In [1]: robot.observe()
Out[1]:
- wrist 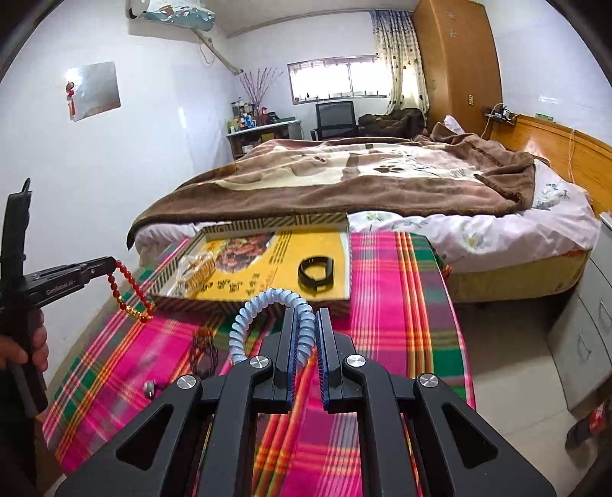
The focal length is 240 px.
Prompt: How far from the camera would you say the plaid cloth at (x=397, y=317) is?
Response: ~0.9 ft

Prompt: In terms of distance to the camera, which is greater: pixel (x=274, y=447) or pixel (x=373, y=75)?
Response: Pixel (x=373, y=75)

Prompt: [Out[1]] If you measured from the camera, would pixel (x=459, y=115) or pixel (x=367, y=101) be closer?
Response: Pixel (x=459, y=115)

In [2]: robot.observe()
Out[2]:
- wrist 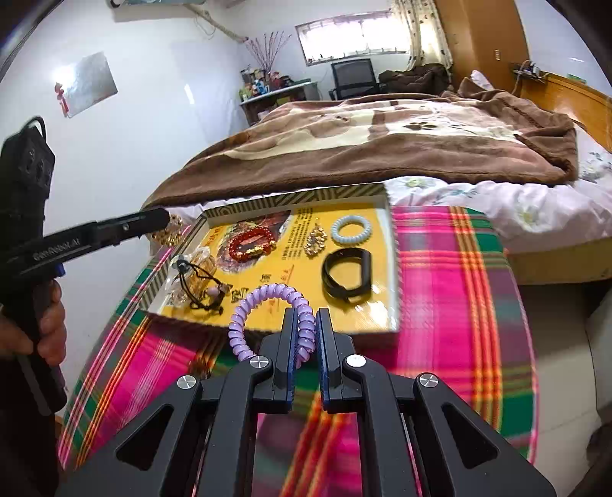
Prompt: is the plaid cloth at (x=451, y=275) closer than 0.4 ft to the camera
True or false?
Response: False

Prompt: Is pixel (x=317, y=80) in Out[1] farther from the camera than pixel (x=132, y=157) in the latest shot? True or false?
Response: True

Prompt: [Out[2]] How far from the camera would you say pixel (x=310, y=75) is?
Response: ~6.7 ft

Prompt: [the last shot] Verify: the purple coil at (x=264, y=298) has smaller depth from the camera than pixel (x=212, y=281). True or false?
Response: True

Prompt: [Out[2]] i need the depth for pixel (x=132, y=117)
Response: ~3.4 ft

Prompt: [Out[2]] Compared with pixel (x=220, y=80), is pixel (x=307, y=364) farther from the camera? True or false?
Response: False

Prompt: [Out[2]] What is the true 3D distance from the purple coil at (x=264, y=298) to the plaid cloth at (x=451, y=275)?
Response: ~0.6 ft

